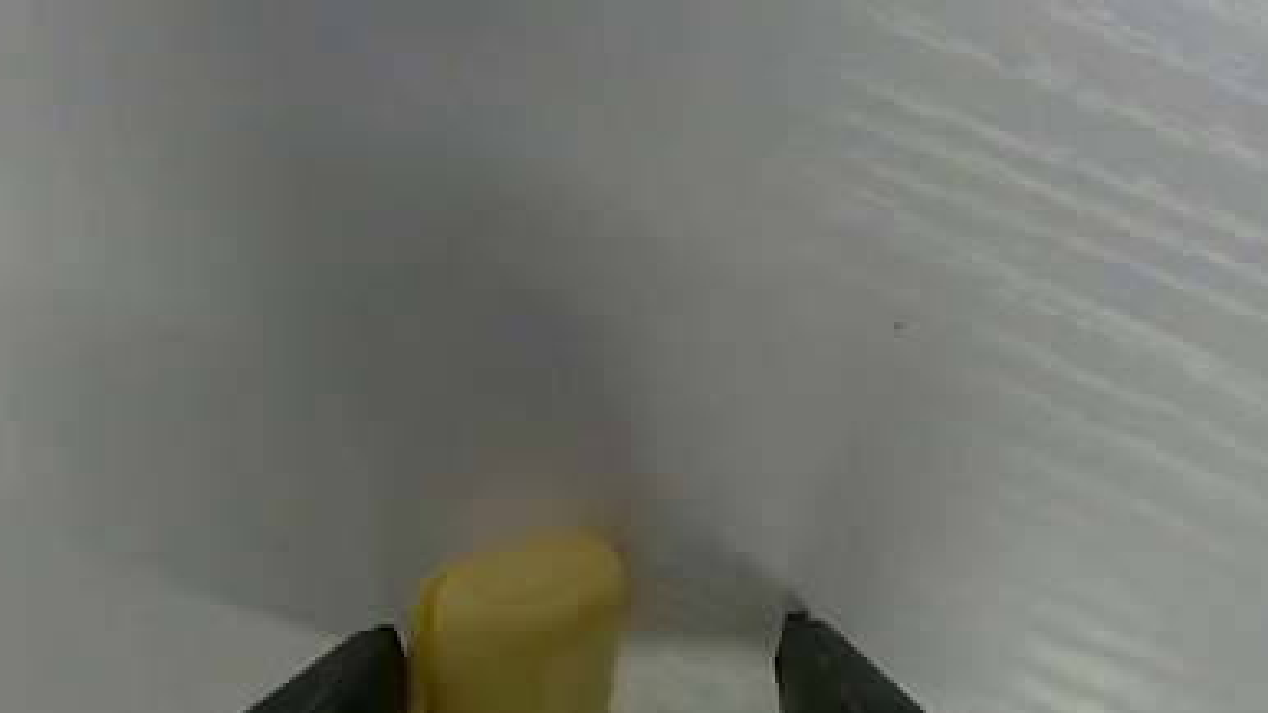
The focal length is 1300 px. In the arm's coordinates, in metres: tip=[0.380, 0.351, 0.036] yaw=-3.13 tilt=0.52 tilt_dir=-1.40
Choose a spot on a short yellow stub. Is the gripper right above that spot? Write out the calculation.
Short yellow stub: pixel (517, 629)
Where the gripper would land: (591, 650)
Error right in the picture ≈ -0.006 m
Error up in the picture ≈ 0.009 m
Picture right, in the arm's axes = (cos(yaw), sin(yaw)) = (cos(-3.13), sin(-3.13)) = (-1.000, -0.012)
Picture up, in the arm's axes = (-sin(yaw), cos(yaw)) = (0.012, -1.000)
Move = error right × picture right + error up × picture up = -0.006 × (-1.000, -0.012) + 0.009 × (0.012, -1.000) = (0.006, -0.009) m
New position = tip + move = (0.380, 0.351) + (0.006, -0.009) = (0.386, 0.342) m
Length of the move = √(0.006² + (-0.009)²) = 0.011 m
Lined up (within 0.02 m)? 0.011 < 0.02, so yes
